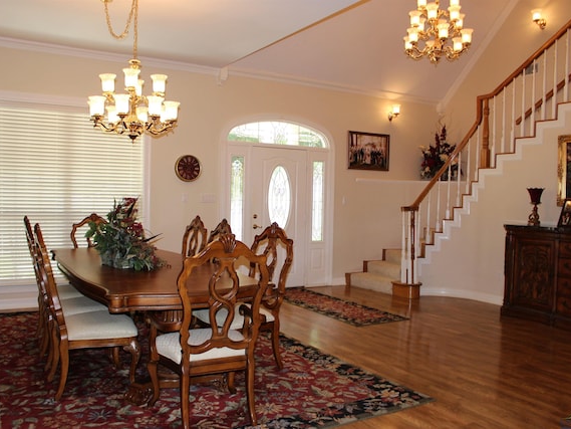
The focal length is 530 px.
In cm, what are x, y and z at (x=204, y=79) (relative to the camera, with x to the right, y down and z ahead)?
(-101, -167, 662)

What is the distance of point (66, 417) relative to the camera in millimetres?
2954

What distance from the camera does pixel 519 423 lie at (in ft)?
9.81

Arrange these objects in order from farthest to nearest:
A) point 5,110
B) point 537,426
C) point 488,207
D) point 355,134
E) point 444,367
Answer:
point 355,134, point 488,207, point 5,110, point 444,367, point 537,426

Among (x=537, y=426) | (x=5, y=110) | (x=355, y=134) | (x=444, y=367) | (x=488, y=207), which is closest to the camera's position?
(x=537, y=426)

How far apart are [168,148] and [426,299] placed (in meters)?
3.73

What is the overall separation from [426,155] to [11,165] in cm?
580

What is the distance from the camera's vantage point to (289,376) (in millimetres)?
3727

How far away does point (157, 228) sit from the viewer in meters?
6.37

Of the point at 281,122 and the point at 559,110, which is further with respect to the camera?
the point at 281,122

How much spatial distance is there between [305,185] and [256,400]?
178 inches

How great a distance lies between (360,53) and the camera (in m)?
7.27

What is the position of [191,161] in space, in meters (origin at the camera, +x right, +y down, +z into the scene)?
(-1.16, -0.65, 6.53)

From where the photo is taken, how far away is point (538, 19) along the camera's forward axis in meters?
7.25

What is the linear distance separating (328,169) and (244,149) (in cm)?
135

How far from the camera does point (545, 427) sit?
2.94 m

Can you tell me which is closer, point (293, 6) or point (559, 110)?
point (293, 6)

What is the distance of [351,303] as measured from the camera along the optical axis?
20.9 feet

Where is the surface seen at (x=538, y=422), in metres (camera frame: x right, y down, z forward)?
(1.43, 1.17, 3.01)

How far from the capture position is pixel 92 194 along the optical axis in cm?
609

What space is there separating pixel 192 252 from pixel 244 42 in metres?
2.35

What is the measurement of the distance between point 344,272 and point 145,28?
440 cm

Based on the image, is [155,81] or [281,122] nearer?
[155,81]
